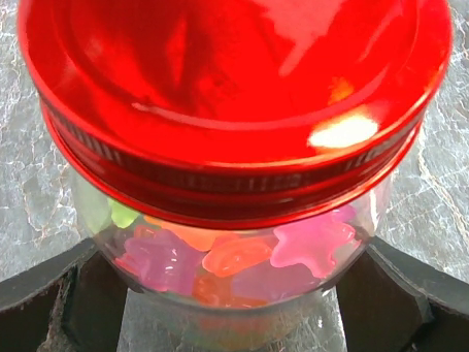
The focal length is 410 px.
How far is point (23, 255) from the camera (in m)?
0.186
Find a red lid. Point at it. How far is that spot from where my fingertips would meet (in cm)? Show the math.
Where the fingertips would meet: at (234, 225), depth ≈ 14.9 cm
Red lid: at (234, 75), depth ≈ 5.0 cm
Ahead = object depth − fingertip depth = 5.0 − 14.9 = -9.9 cm
Right of the fingertips ≈ 0.1 cm
Down from the fingertips ≈ -3.1 cm
Straight-line distance = √(ahead² + right² + down²) = √((-9.9)² + 0.1² + (-3.1)²) = 10.4 cm
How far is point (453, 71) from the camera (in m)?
0.222
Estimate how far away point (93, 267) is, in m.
0.103
